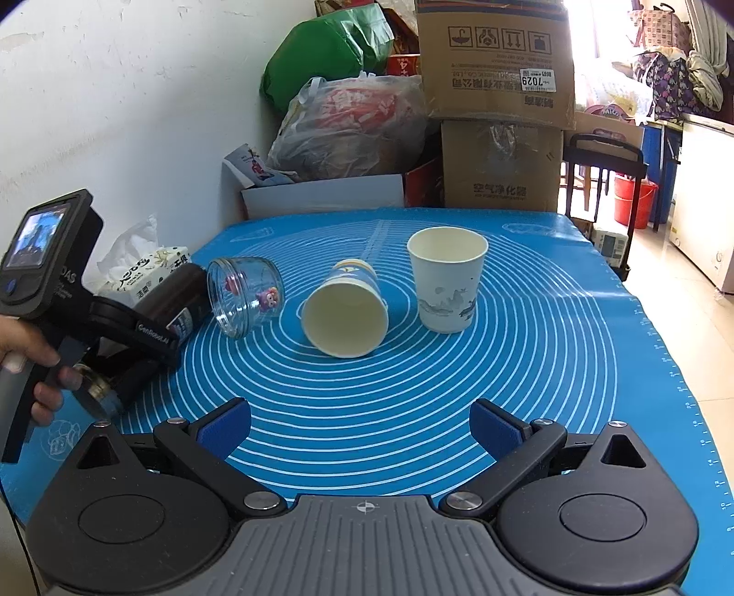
**Question:** What depth would a depth sensor at the camera report for the upright paper cup at [446, 284] (inches)? No need to be exact.
**Answer:** That's 10 inches.

**Question:** Does the spot at [347, 521] lie beyond 3 inches of the camera?
**Answer:** No

**Question:** How far is the spot at [312, 489] located from the spot at [432, 429] (inches)? No need to be exact.
**Answer:** I'd say 3 inches.

**Question:** How far back is the spot at [279, 113] relative to the spot at [432, 429], as seen by the camera (inches)? No need to be exact.
**Answer:** 21 inches, approximately.

**Question:** What's the distance from my viewpoint to the spot at [533, 97] (inches)? No need to be exact.
**Answer:** Looks like 16 inches.

**Question:** camera to the spot at [148, 136] distance pls
In inches, please. No need to be exact.
**Answer:** Roughly 17 inches.

